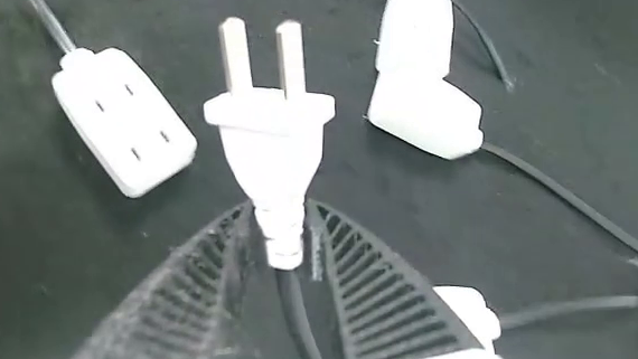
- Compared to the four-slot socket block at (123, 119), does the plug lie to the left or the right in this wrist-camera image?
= right
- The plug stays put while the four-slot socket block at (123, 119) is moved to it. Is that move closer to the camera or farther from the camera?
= closer
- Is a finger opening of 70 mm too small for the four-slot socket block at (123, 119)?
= No
